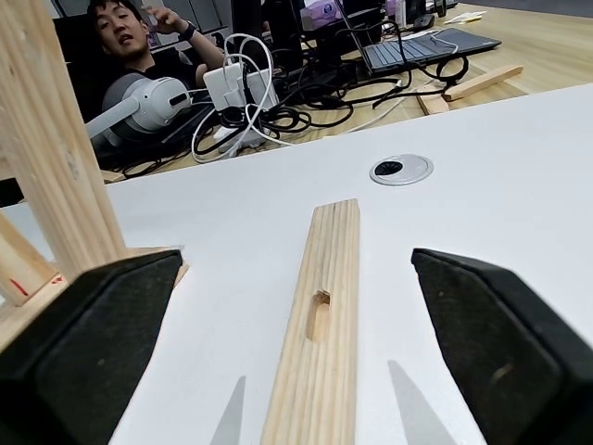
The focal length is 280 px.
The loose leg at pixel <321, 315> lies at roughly 15.6 centimetres from the camera.
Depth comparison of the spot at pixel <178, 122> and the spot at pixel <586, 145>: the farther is the spot at pixel <178, 122>.
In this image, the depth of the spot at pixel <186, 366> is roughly 17.2 centimetres.
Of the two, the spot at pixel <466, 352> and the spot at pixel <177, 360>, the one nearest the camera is the spot at pixel <466, 352>.
